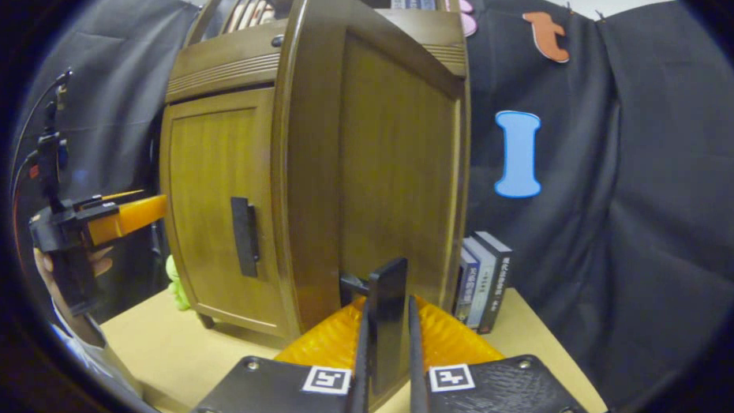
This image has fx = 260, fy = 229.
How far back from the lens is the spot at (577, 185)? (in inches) 26.5 inches, roughly.
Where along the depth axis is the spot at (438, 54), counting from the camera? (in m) The spot at (438, 54) sits about 0.305 metres away.
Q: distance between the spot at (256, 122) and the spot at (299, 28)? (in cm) roughly 30.7 centimetres
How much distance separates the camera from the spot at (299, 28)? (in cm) Maybe 9.6 centimetres.
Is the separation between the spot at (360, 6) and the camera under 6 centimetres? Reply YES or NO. NO.
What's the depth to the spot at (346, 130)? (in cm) 14.5 centimetres from the camera.
